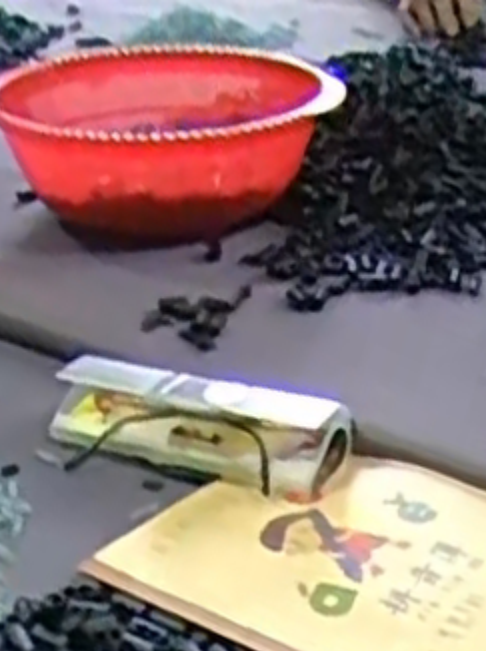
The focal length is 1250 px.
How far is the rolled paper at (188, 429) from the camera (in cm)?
62.3
